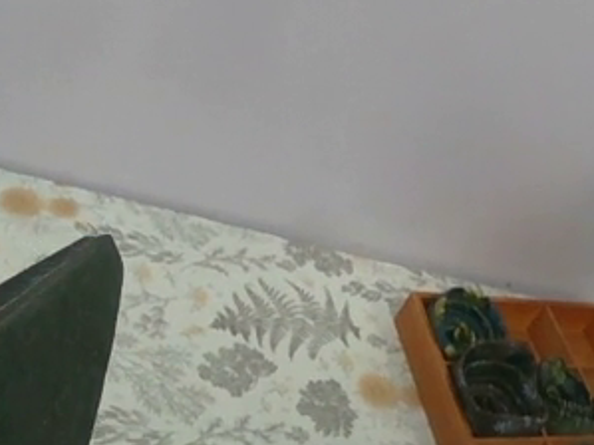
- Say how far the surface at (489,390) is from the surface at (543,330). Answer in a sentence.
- In the real scene, the surface at (489,390) and the surface at (543,330) are separated by 0.163 meters, point to point.
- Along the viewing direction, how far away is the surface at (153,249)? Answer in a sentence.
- From the look of it, the surface at (153,249) is 0.858 meters from the camera.
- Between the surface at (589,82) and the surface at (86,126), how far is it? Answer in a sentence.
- The estimated distance from the surface at (589,82) to the surface at (86,126) is 0.489 meters.
